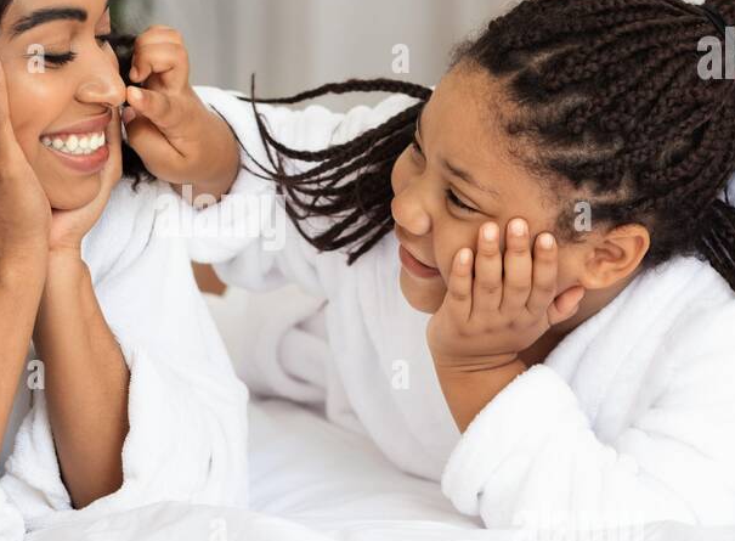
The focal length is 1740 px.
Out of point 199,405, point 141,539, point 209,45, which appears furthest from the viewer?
point 209,45

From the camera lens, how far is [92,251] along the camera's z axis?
1530 millimetres

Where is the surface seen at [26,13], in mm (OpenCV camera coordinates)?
(-254, -191, 1278)

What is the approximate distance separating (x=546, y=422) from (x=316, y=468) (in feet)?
0.88

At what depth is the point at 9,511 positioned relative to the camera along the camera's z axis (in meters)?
1.30

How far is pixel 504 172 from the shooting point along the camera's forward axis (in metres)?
1.32

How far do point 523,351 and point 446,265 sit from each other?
0.58 feet

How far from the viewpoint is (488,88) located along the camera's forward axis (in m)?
1.34

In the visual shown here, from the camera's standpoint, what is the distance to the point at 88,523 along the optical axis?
1303 millimetres

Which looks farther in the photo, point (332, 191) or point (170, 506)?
point (332, 191)

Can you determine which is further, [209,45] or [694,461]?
[209,45]

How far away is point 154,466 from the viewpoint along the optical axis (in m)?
1.35

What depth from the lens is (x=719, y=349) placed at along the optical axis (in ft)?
4.48

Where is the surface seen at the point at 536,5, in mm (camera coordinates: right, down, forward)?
(133, -210, 1394)

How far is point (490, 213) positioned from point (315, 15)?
6.88 feet

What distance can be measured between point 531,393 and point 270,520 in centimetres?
25

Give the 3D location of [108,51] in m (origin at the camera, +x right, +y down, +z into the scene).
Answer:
(-0.20, -0.17, 1.36)

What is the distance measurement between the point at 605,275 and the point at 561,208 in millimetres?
74

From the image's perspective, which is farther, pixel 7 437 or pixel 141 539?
pixel 7 437

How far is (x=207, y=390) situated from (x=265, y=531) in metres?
0.29

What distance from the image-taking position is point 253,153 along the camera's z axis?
1620 mm

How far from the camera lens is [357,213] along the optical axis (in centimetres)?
155

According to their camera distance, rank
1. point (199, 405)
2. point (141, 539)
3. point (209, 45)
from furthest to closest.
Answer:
1. point (209, 45)
2. point (199, 405)
3. point (141, 539)
